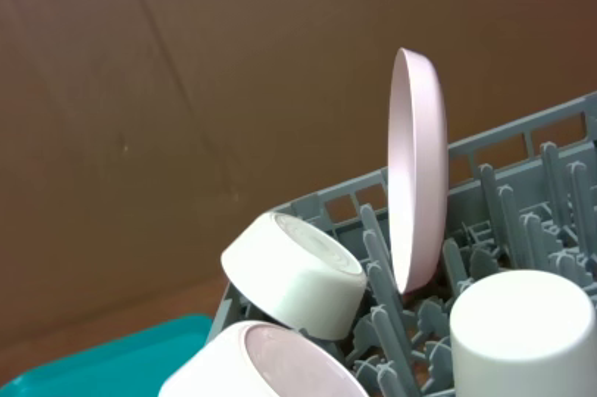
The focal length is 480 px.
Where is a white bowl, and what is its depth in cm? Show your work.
Location: (294, 271)
Endpoints: (238, 238), (356, 311)
Apparent size = √((356 - 238)² + (311 - 238)²) = 139 px
True size ≈ 10.1 cm
Distance from the camera = focal length · true size / apparent size = 480 · 10.1 / 139 = 34.9 cm
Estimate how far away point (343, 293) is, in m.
0.34
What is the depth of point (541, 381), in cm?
17.9
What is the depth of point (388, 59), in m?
0.53
